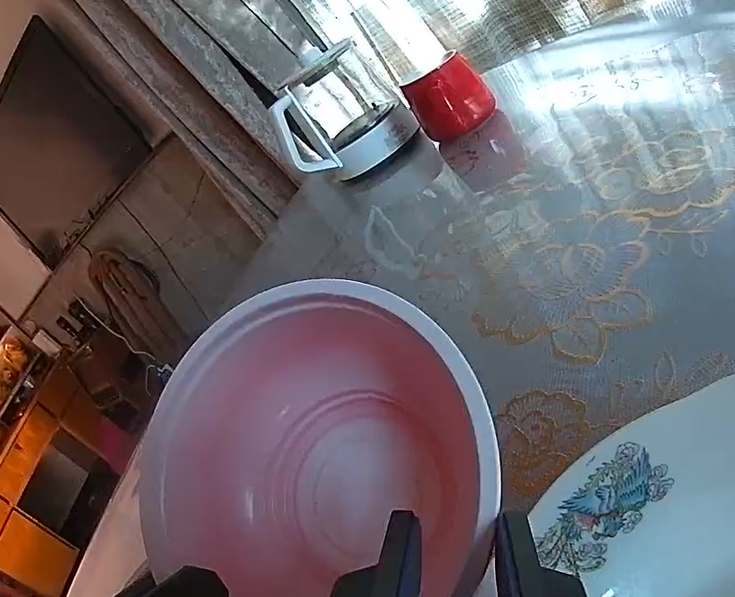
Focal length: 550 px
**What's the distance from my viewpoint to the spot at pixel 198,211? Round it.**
I'd say 65 inches.

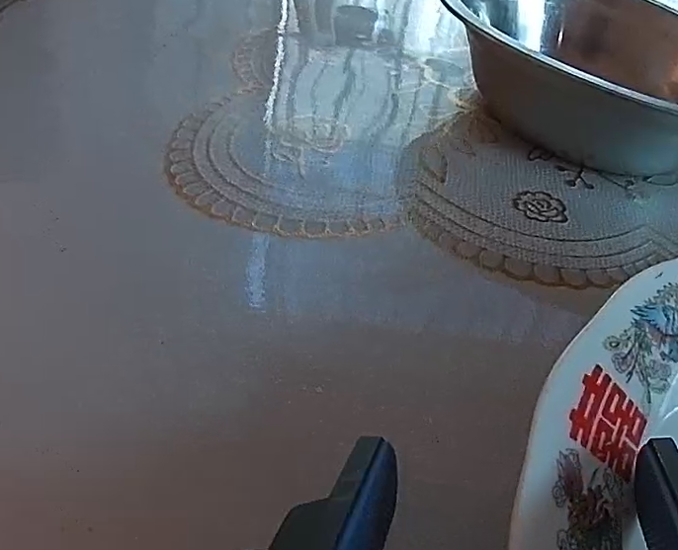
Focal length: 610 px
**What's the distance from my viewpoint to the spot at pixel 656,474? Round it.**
I'd say 3 inches.

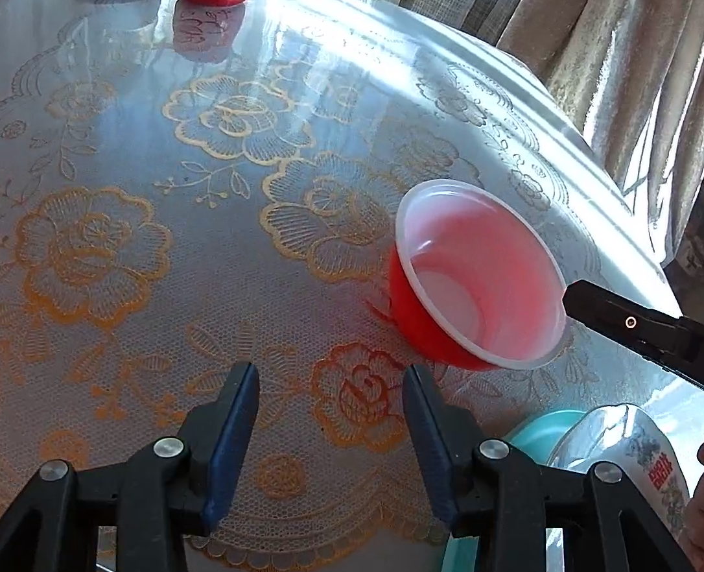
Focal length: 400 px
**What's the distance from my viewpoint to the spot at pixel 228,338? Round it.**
I'd say 7 inches.

